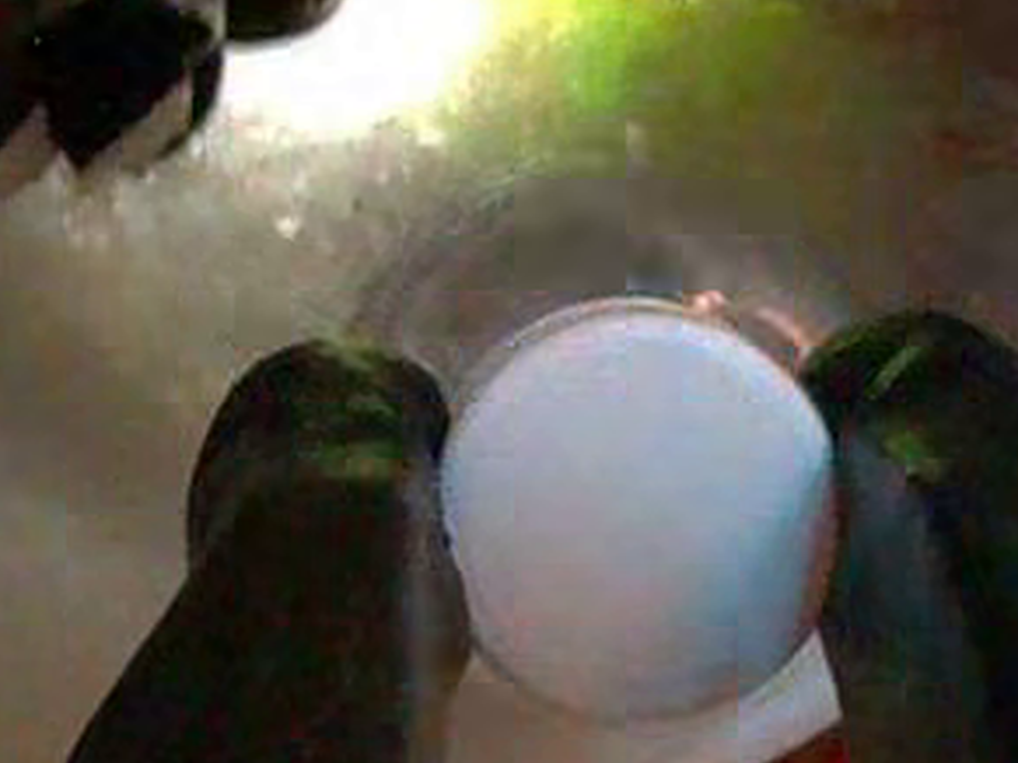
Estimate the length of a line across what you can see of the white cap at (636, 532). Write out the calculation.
Actual size: about 2.8 cm
Endpoints: (636, 295), (636, 719)
Size in pixels = 719 - 295 = 424 px
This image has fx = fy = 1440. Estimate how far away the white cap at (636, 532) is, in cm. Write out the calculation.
Depth = focal length * actual size / size in pixels = 1440 * 2.8 / 424 = 9.5 cm
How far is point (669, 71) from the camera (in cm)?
36.6
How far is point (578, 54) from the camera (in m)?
0.381
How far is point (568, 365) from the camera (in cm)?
9.4
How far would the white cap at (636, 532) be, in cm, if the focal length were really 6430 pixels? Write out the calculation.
Depth = focal length * actual size / size in pixels = 6430 * 2.8 / 424 = 42.5 cm
